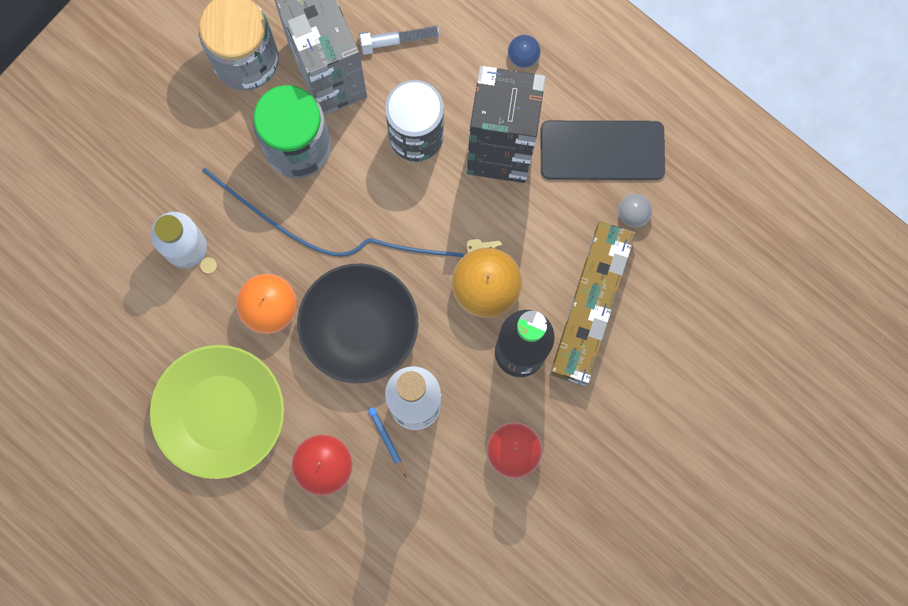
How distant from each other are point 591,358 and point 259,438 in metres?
0.40

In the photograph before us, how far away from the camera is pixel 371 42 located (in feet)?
5.63

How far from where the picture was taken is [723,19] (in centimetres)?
254.7

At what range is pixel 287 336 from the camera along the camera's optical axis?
1.68m

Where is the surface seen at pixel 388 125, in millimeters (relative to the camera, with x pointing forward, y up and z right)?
(1626, 203, -75)

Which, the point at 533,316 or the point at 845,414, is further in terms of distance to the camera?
the point at 845,414

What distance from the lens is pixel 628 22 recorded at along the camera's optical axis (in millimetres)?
1747

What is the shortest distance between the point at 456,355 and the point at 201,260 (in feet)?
1.06

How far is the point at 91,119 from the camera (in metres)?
1.72

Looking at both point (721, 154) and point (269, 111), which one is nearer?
point (269, 111)

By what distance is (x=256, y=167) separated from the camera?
1.72 metres

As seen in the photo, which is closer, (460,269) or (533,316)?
(533,316)

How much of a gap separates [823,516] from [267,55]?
2.764 feet

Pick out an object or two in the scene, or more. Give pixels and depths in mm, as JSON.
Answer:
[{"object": "bottle", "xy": [178, 239], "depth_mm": 1602}]

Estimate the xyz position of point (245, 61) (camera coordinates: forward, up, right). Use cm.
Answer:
(162.7, 27.6, -23.9)

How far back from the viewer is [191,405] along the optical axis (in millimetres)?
1667

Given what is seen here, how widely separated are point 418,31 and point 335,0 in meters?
0.18

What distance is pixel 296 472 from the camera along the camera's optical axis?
5.276ft
